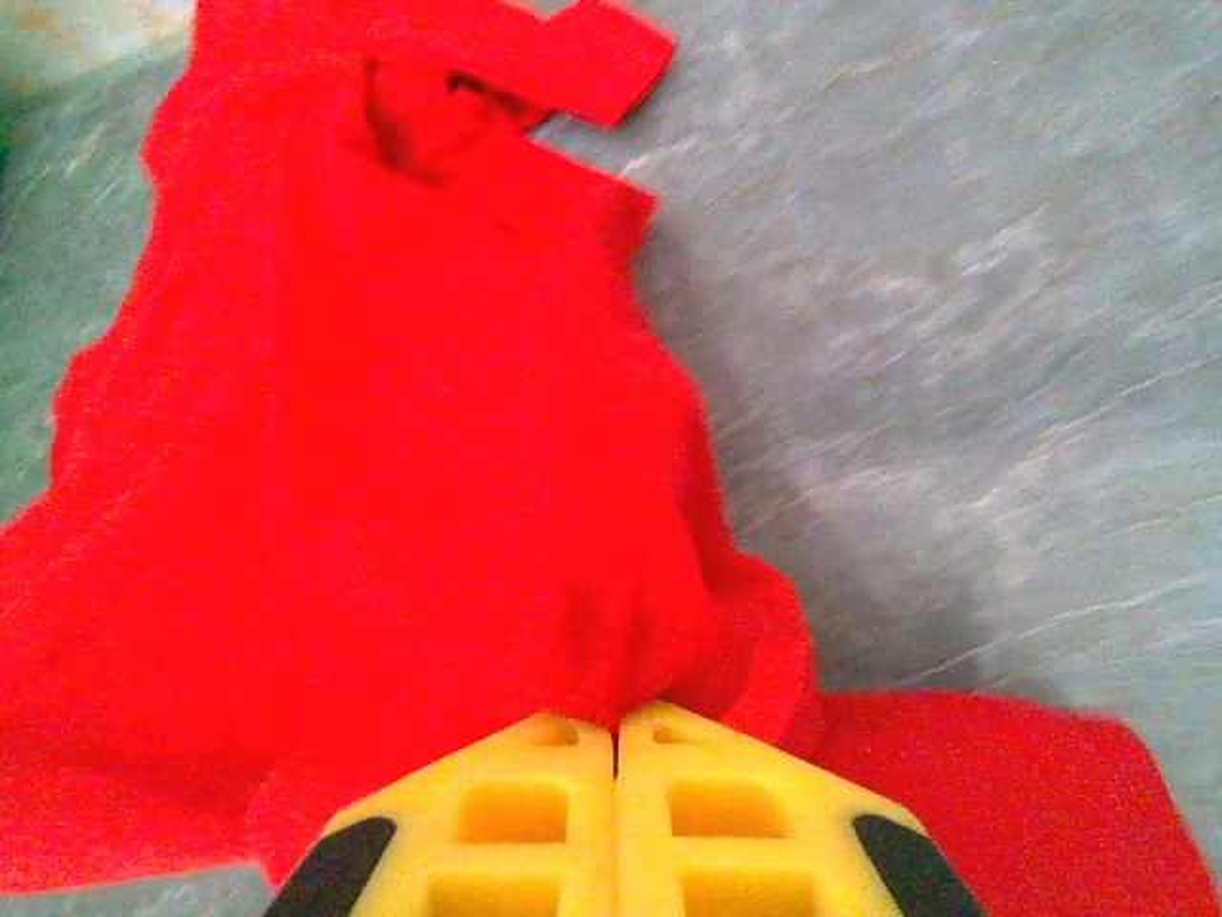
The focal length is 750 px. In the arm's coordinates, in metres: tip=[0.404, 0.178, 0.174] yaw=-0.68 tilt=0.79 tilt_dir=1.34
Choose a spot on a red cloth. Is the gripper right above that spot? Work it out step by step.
Red cloth: pixel (329, 472)
Where the gripper would land: (822, 675)
Offset right in the picture ≈ -0.121 m
Offset up in the picture ≈ 0.058 m
Picture right, in the arm's axes = (cos(yaw), sin(yaw)) = (cos(-0.68), sin(-0.68)) = (0.778, -0.629)
Picture up, in the arm's axes = (-sin(yaw), cos(yaw)) = (0.629, 0.778)
Move = offset right × picture right + offset up × picture up = -0.121 × (0.778, -0.629) + 0.058 × (0.629, 0.778) = (-0.058, 0.121) m
Goal = tip + move = (0.404, 0.178) + (-0.058, 0.121) = (0.346, 0.299) m
Distance to move = √((-0.058)² + 0.121²) = 0.134 m
Lined up (within 0.02 m)? 0.134 ≥ 0.02, so no
